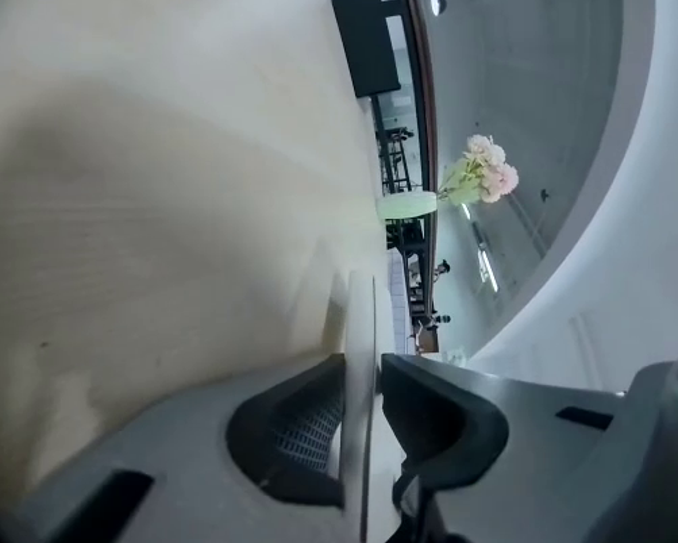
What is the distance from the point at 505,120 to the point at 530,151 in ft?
3.422

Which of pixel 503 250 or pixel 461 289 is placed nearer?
pixel 503 250

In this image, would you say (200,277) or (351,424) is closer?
(200,277)

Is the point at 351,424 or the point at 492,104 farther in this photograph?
the point at 492,104

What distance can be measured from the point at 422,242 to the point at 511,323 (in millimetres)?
2185

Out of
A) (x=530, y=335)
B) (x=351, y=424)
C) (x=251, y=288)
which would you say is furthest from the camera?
(x=530, y=335)

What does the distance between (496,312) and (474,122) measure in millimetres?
4953

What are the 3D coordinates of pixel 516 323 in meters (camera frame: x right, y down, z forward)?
(2.413, 0.774, 2.186)

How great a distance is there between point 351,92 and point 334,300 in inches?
13.28

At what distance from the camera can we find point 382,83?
0.265 meters

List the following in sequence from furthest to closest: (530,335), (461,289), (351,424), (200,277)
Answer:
(461,289)
(530,335)
(351,424)
(200,277)

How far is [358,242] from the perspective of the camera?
249 millimetres

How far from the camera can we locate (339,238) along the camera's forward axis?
185 millimetres

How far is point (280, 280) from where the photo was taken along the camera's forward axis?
0.098 meters

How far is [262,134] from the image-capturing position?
3.32 inches

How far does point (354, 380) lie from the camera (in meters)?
0.106

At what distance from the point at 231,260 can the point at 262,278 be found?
0.018m

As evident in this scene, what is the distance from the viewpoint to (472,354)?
4015 millimetres

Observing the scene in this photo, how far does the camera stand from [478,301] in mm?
4639

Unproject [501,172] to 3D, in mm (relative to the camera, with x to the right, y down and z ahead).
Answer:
(309, -188, 291)

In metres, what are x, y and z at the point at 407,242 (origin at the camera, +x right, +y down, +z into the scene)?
(0.472, -0.200, 1.352)

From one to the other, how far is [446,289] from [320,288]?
5.705m

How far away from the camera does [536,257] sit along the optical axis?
2.705 metres
